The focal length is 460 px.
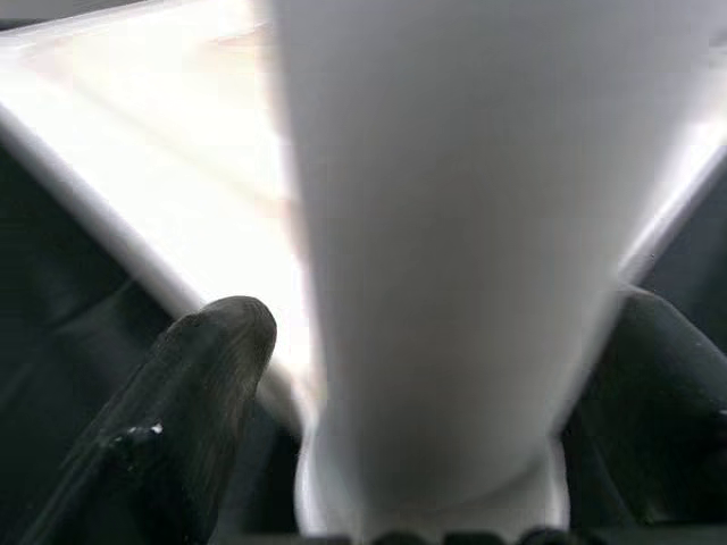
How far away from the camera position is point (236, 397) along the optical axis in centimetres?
7.9

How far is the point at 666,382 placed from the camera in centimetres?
6.7

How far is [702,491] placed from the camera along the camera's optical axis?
0.060m

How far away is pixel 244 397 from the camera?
8.2 centimetres

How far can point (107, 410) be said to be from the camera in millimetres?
62

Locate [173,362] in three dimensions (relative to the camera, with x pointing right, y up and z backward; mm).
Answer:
(-29, -14, -68)

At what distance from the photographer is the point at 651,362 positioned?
70 millimetres

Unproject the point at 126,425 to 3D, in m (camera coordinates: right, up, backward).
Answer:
(-0.031, -0.020, -0.059)

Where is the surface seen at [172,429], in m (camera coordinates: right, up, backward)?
(-0.026, -0.022, -0.061)

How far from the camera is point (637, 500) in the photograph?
70 mm

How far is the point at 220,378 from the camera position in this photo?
0.074 m

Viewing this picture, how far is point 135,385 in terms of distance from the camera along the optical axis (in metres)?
0.064
